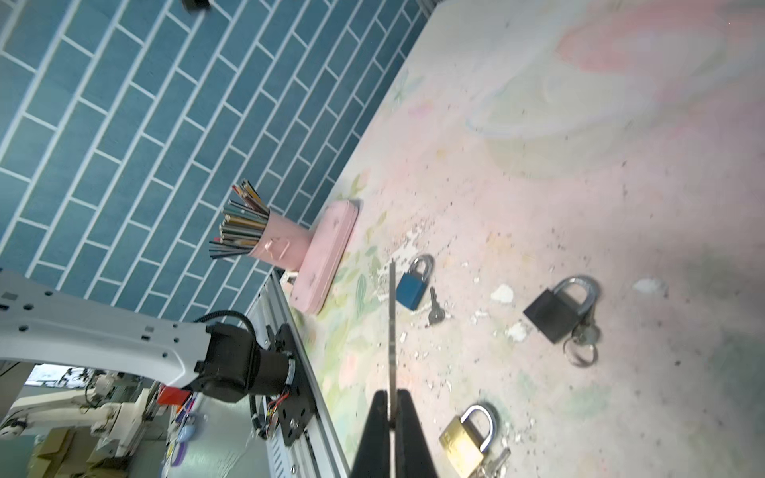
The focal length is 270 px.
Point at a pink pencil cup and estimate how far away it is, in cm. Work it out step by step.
Pixel: (285, 241)
Edge pixels: (272, 264), (293, 222)
Size in the image = √((293 - 272)² + (264 - 222)²) = 47 px
True size ≈ 8.6 cm
Distance from the camera = focal length × true size / size in the image = 270 × 8.6 / 47 = 49.4 cm
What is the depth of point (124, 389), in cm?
96.5
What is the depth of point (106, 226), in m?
0.51
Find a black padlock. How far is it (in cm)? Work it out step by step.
Pixel: (554, 312)
Edge pixels: (539, 329), (592, 278)
Size in the image = √((592 - 539)² + (329 - 278)²) = 74 px
True size ≈ 5.7 cm
Distance from the camera = focal length × true size / size in the image = 270 × 5.7 / 74 = 20.8 cm
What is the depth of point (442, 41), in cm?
52.9
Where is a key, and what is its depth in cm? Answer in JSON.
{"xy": [436, 316], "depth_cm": 29.7}
